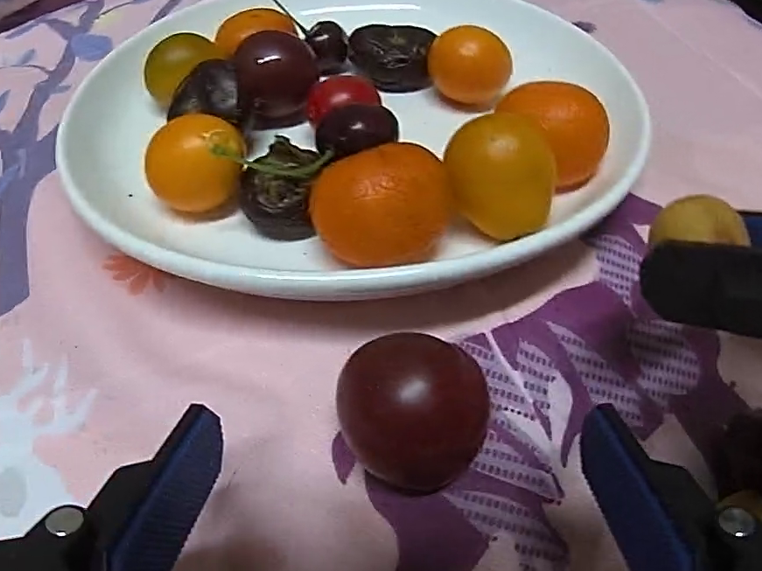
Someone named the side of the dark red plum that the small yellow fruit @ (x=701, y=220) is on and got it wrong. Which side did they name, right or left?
left
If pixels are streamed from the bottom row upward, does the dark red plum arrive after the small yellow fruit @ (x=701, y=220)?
no
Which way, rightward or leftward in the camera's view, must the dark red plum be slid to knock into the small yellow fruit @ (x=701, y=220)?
rightward
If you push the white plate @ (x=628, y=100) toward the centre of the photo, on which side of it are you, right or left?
right
